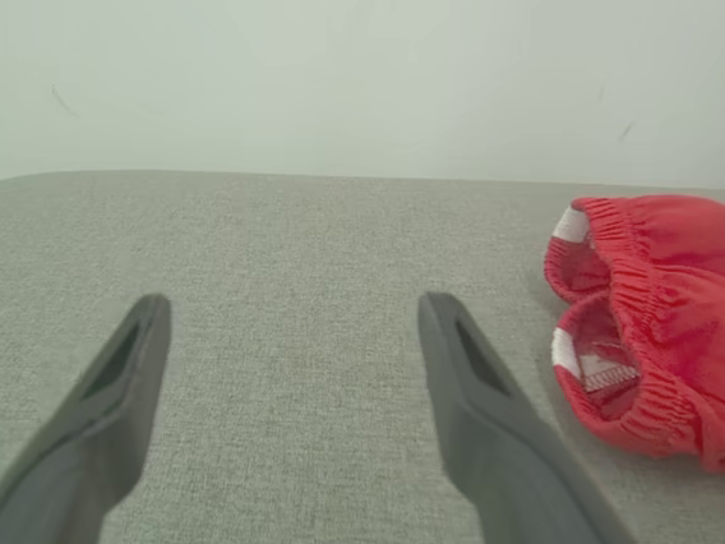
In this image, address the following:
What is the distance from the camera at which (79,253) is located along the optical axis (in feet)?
1.19

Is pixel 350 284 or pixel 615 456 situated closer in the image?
pixel 615 456

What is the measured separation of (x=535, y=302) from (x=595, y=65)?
404 mm

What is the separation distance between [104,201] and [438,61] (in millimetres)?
364

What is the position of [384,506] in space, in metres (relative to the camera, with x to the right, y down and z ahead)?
(0.009, 0.086, 0.224)

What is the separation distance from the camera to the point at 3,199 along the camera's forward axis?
17.99 inches

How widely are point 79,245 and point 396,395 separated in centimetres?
23.1

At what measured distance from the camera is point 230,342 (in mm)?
291

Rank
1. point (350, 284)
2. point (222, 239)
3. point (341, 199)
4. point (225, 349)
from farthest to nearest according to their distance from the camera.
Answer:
point (341, 199), point (222, 239), point (350, 284), point (225, 349)

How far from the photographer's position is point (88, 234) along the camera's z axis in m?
0.39

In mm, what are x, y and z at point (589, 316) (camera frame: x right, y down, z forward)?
(96, 19, 275)

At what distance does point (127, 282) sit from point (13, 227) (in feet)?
0.44

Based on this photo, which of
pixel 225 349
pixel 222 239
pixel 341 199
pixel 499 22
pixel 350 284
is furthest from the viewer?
pixel 499 22

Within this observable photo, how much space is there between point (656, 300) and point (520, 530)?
0.686ft

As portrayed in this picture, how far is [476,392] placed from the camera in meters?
0.09

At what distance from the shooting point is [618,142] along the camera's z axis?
67.8 centimetres

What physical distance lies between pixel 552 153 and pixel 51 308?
1.765 ft

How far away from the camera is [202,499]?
0.22 metres

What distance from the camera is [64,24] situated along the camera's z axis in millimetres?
603

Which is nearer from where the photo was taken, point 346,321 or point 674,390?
point 674,390

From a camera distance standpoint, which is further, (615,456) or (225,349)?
(225,349)

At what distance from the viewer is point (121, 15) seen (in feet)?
1.98

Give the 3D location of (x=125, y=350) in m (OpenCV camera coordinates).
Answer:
(-0.035, 0.012, 0.088)
